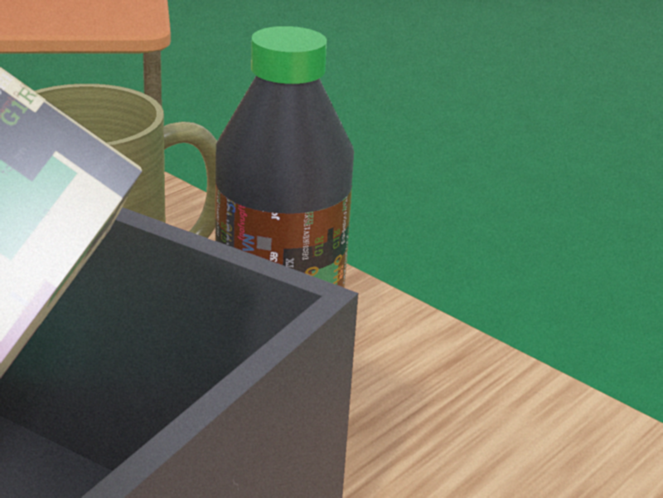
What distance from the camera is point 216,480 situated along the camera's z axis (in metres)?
0.314

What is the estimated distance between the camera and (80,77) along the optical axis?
9.338ft

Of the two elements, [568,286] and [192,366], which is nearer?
[192,366]

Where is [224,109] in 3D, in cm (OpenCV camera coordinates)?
(-25.8, -33.6, 272.3)

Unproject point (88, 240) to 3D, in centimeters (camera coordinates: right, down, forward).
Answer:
(-5.6, -0.2, 26.2)

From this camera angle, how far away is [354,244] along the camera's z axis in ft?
7.173

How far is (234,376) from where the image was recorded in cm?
31.8

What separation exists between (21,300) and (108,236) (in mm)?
145

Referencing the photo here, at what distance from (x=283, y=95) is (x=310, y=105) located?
0.038 feet

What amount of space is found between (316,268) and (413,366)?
0.086 m

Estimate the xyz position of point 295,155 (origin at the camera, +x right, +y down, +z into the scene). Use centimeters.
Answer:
(-1.4, -3.7, 45.1)

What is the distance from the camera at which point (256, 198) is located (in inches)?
18.02

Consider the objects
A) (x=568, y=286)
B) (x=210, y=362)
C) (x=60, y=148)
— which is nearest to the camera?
(x=60, y=148)

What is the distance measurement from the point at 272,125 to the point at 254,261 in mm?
93

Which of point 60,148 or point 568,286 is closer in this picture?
point 60,148

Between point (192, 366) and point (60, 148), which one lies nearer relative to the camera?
point (60, 148)

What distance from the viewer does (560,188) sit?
2.447 meters

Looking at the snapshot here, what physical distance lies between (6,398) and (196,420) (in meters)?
0.200

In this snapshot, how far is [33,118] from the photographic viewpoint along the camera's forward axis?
0.263 meters

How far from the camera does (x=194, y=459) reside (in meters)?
0.299

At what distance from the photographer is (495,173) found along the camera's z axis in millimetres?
2494

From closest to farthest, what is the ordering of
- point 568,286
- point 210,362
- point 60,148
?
1. point 60,148
2. point 210,362
3. point 568,286

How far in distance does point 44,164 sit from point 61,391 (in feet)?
0.680
